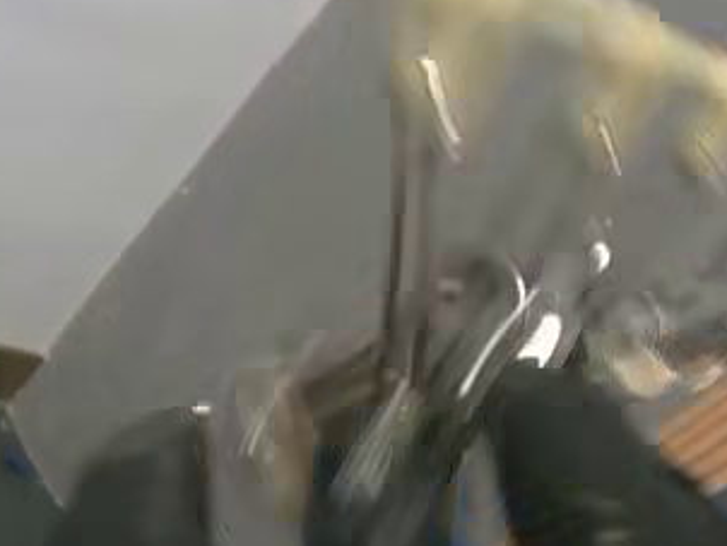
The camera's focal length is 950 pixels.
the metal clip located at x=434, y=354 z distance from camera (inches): 4.2
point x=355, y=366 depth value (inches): 4.4
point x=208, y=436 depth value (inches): 3.9
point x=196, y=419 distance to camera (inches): 3.8
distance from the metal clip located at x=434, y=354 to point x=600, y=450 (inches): 1.0
